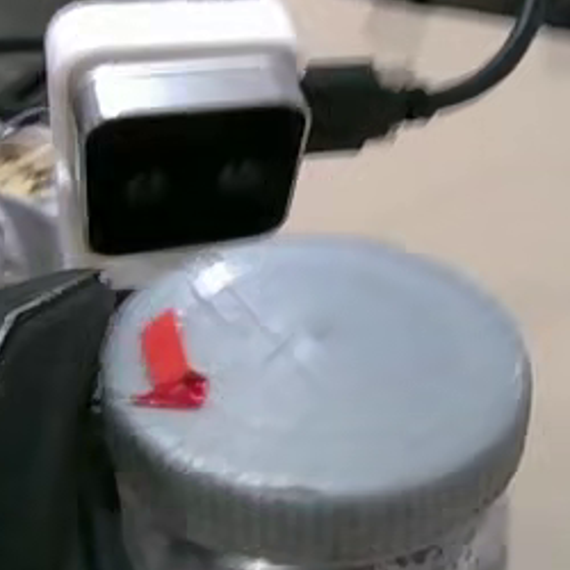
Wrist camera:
What distance is the grey lid near (361,422) from the camera at? I'd estimate 8.7 centimetres.
Depth reading at the jar near (315,514)? 8.0 centimetres, roughly.
In this image, is the grey lid near (361,422) narrower than 9 centimetres? True or false? true
